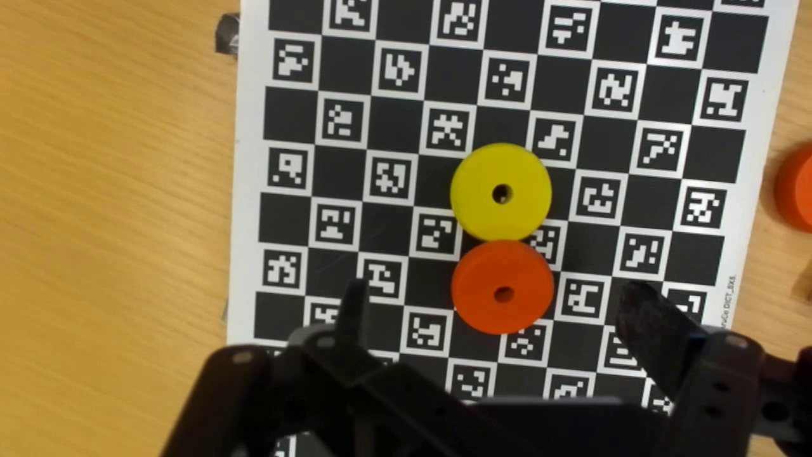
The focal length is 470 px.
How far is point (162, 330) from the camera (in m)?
0.22
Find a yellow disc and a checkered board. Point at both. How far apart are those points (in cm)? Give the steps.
Yellow disc: at (489, 215), depth ≈ 16.9 cm
Checkered board: at (396, 120), depth ≈ 17.5 cm
Offset across the image ≈ 4.9 cm
Depth offset = 17.5 - 16.9 = 0.6 cm
Total distance = √(offset across the image² + depth offset²) = √(4.9² + 0.6²) = 4.9 cm
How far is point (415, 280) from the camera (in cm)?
18.4
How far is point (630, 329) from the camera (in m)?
0.15
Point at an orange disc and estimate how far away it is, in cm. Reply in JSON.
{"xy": [502, 272], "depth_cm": 16.6}
